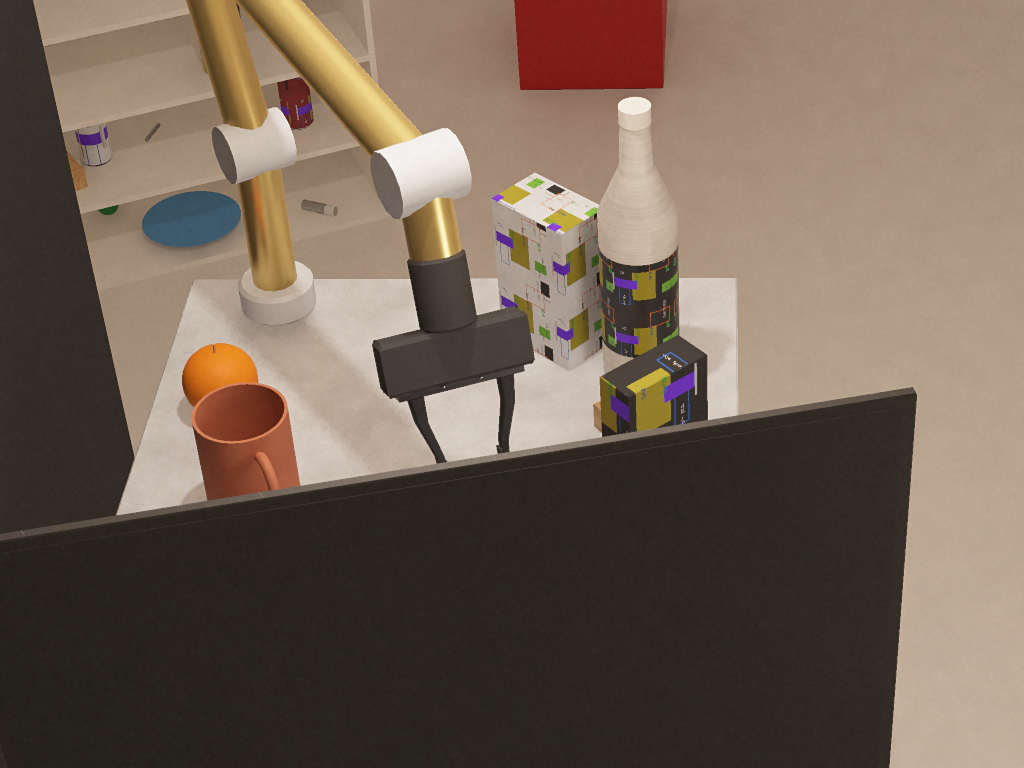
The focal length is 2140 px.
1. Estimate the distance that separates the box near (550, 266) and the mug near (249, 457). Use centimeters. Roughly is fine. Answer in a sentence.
The Euclidean distance from the box near (550, 266) to the mug near (249, 457) measures 36 centimetres.
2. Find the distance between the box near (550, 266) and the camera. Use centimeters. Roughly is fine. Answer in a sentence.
The z-distance from the camera to the box near (550, 266) is 207 centimetres.
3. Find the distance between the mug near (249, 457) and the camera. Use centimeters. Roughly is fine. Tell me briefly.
The mug near (249, 457) sits 192 centimetres from the camera.
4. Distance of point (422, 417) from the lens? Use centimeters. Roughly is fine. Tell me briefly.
Point (422, 417) lies at roughly 185 centimetres from the camera.
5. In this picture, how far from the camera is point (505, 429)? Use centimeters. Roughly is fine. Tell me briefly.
The image puts point (505, 429) at a depth of 187 centimetres.
